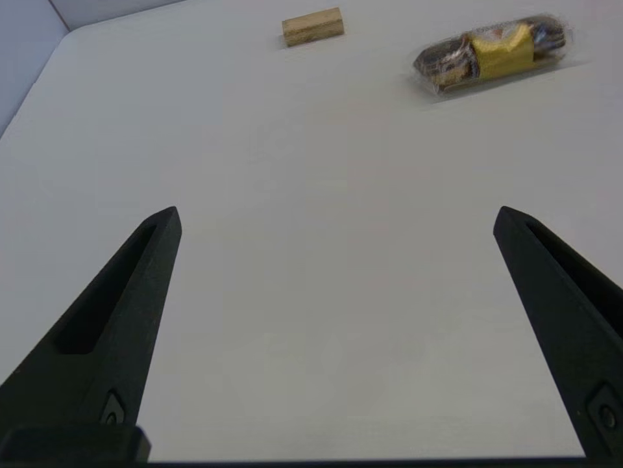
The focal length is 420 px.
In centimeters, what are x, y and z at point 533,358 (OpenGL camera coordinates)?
(10.6, -6.0, -19.8)

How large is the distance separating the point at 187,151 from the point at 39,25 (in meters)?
0.340

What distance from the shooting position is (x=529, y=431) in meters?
0.180

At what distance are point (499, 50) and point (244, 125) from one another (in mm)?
208

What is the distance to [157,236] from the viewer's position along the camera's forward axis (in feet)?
0.340

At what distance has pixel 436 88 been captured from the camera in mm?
326

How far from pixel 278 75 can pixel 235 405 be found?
301mm

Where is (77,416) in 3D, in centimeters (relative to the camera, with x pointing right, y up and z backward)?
(-3.5, -2.7, -6.2)

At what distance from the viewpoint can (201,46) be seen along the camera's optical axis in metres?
0.468

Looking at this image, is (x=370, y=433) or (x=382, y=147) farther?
(x=382, y=147)

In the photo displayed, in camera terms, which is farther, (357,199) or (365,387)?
(357,199)

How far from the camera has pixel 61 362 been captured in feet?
0.230

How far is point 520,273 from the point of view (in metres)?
0.107

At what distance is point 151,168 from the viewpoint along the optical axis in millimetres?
346

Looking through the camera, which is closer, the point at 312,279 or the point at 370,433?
the point at 370,433

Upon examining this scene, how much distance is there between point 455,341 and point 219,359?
12.6 centimetres

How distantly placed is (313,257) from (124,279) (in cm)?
17.4

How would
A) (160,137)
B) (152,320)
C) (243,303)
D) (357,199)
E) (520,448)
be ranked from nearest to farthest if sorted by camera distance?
(152,320) < (520,448) < (243,303) < (357,199) < (160,137)

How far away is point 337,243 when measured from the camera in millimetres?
263

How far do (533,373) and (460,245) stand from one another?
7.9 centimetres

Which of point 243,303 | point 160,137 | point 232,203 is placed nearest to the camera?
point 243,303

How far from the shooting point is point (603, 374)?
75 millimetres

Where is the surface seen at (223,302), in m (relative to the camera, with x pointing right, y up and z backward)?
(-0.053, -0.041, -0.252)
